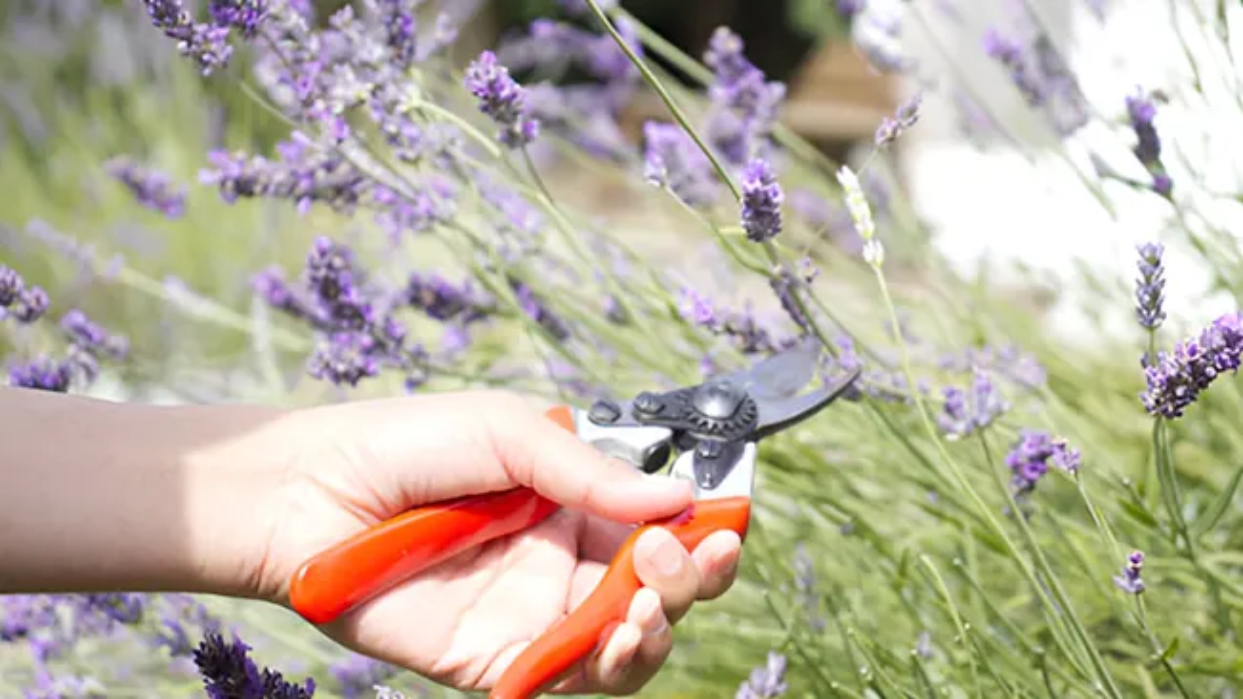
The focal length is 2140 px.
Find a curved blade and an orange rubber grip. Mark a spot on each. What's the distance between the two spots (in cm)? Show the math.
Curved blade: pixel (799, 405), depth ≈ 70.6 cm
Orange rubber grip: pixel (411, 545), depth ≈ 68.7 cm
Offset across the image ≈ 13.3 cm
Depth offset = 70.6 - 68.7 = 1.9 cm
Straight-line distance = √(offset across the image² + depth offset²) = √(13.3² + 1.9²) = 13.4 cm
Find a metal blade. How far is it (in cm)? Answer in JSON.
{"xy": [779, 371], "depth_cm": 74.8}
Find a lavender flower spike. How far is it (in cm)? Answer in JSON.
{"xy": [1148, 140], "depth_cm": 74.8}
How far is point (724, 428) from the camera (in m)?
0.694
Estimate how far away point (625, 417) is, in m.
0.714
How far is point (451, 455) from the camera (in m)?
0.694
